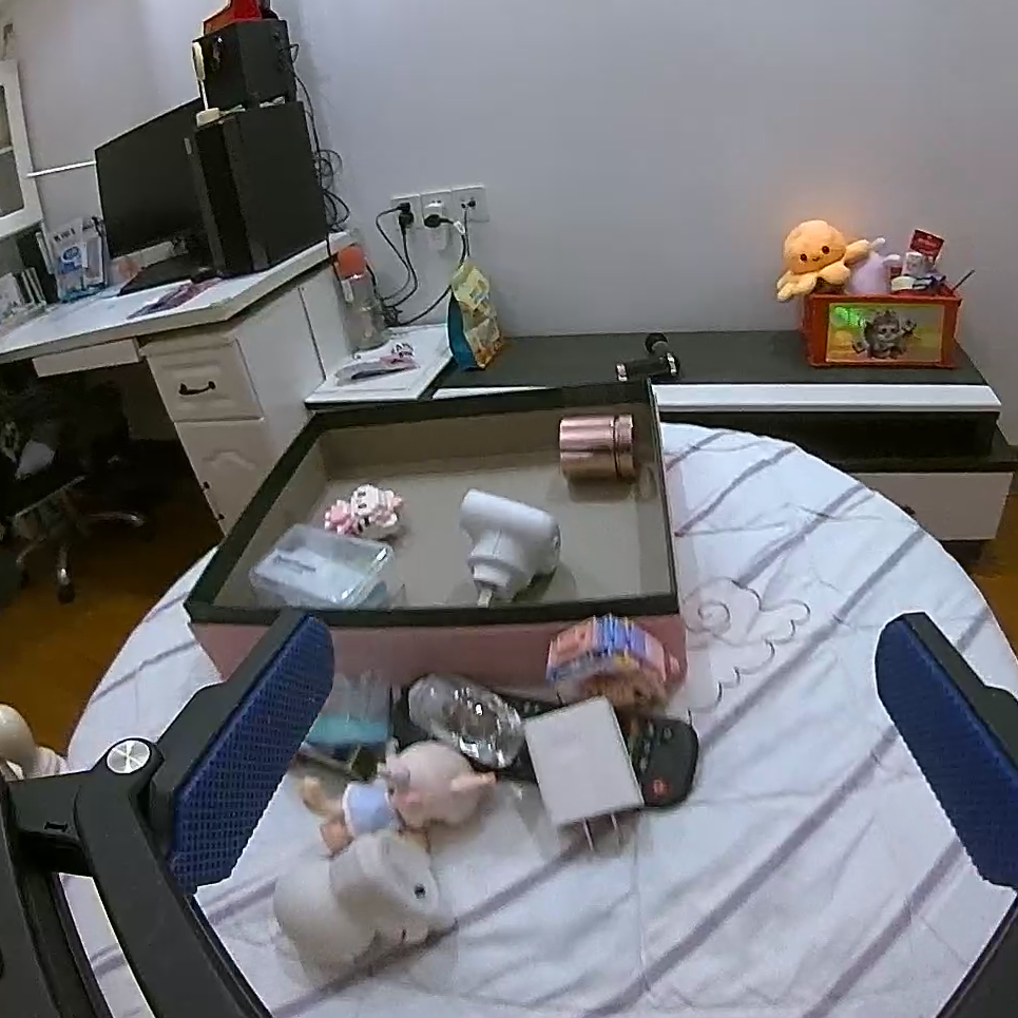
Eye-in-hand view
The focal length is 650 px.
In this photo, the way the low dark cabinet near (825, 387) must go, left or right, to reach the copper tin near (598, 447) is left.
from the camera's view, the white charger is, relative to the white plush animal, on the right.
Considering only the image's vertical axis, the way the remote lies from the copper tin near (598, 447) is down.
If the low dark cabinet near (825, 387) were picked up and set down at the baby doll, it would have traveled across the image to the left.
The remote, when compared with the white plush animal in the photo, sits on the right.
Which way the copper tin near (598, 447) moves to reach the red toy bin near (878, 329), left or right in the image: right.
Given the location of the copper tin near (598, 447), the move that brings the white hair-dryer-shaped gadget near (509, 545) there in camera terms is 5.0 cm to the right, 5.2 cm up and 10.2 cm forward.
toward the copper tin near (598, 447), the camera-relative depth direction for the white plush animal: farther
